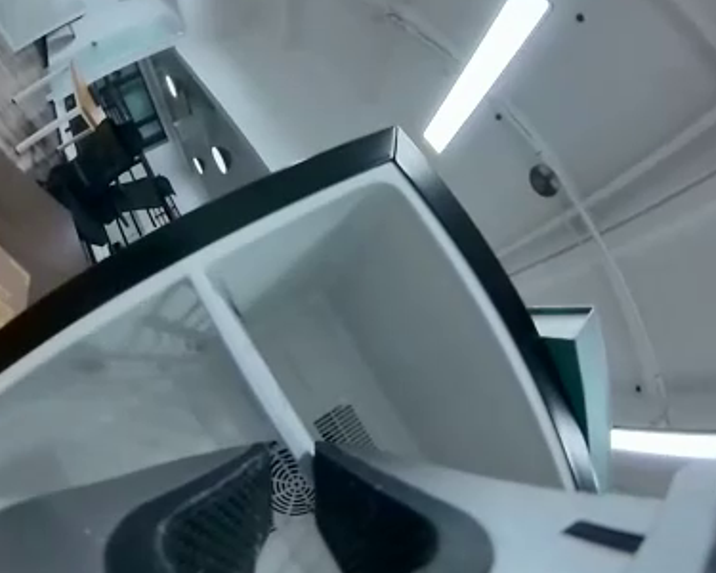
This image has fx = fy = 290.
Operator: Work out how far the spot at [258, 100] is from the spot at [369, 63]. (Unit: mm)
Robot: 1306 mm
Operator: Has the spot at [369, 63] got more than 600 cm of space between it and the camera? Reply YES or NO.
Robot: NO
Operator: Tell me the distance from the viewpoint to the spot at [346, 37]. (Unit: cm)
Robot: 238.9 cm
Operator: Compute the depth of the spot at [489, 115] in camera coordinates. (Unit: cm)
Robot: 202.5 cm
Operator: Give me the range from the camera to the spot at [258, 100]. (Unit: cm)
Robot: 285.8 cm
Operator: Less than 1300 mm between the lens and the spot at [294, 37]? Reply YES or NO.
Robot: NO
